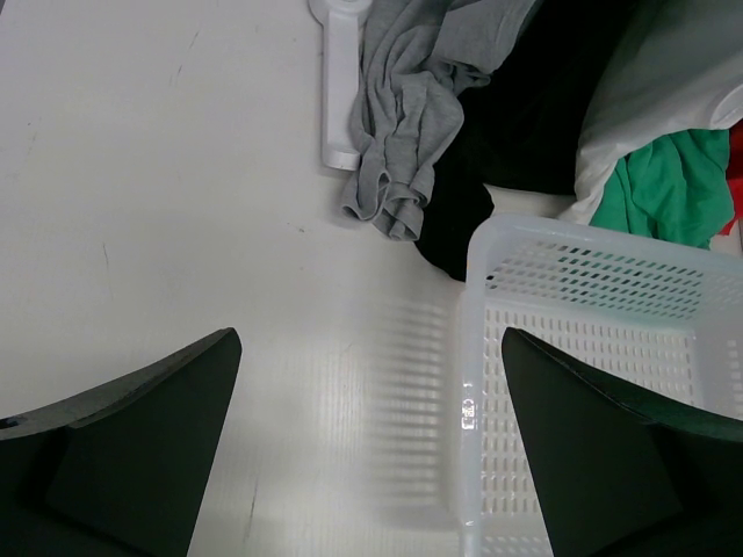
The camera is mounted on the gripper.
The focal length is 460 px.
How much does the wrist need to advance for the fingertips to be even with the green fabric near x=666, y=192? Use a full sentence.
The approach depth from the fingertips to the green fabric is about 269 mm.

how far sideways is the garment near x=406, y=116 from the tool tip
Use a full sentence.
The left/right displacement of the garment near x=406, y=116 relative to the tool tip is 30 mm to the right.

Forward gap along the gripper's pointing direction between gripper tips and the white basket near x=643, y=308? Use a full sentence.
The axial distance from the jaws to the white basket is 174 mm.

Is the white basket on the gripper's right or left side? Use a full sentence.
Relative to the gripper, the white basket is on the right.

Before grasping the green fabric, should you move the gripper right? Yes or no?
yes

